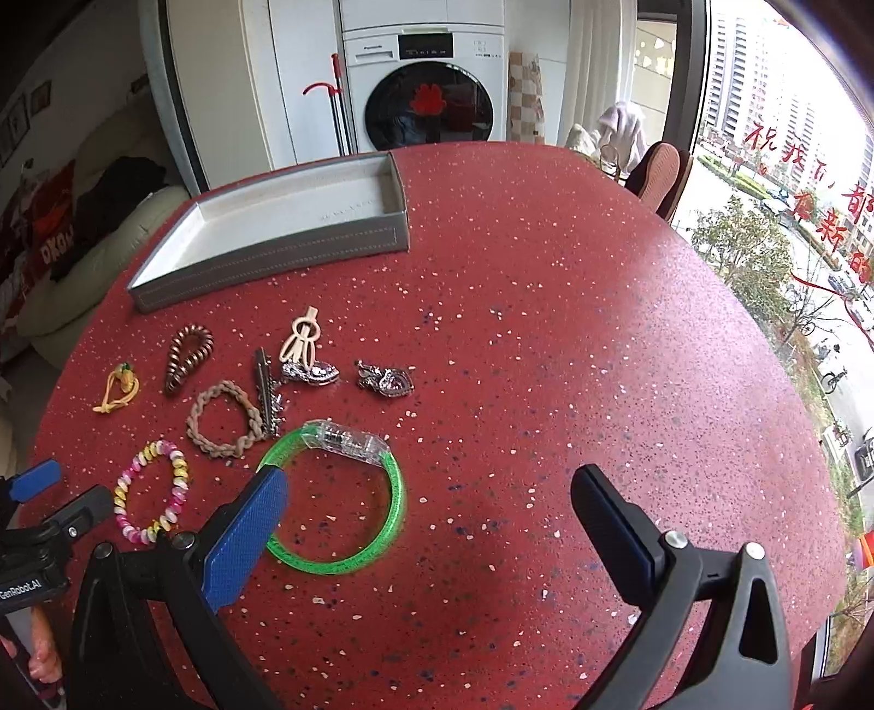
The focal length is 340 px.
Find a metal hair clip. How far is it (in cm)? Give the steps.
Location: (387, 380)
Edges: (358, 375), (413, 386)
Span in the image = sqrt((413 - 358)^2 + (386 - 375)^2) = 56 px
Physical span ≈ 3.2 cm
Distance = focal length * physical span / span in the image = 340 * 3.2 / 56 = 19.4 cm
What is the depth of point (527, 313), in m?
0.22
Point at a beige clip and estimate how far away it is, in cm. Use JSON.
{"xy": [299, 348], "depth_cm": 19.3}
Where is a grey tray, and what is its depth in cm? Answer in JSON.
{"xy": [335, 210], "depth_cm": 32.7}
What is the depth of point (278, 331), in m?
0.22
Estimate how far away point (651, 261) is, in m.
0.26
